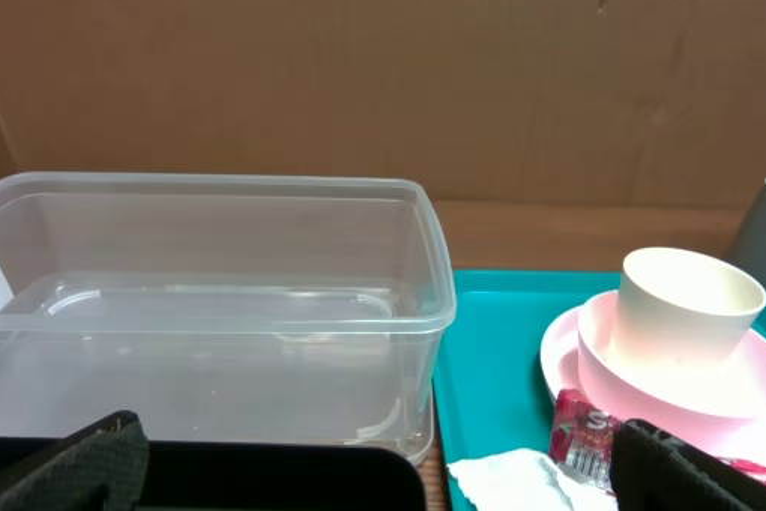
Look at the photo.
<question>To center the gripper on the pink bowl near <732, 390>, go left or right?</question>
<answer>Right</answer>
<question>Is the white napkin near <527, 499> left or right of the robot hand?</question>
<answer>Right</answer>
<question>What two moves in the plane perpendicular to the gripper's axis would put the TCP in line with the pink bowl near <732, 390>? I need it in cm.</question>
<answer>Right 20.4 cm, down 11.5 cm</answer>
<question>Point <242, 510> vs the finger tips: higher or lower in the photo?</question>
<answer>Lower</answer>
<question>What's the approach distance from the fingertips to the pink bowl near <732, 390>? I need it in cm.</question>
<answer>15.0 cm</answer>
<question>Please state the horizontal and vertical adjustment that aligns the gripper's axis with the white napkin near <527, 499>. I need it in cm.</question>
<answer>Right 7.6 cm, down 14.4 cm</answer>
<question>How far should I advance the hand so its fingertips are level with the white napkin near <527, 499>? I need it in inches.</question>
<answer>3.9 in</answer>
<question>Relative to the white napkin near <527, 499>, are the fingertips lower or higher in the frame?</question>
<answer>Higher</answer>
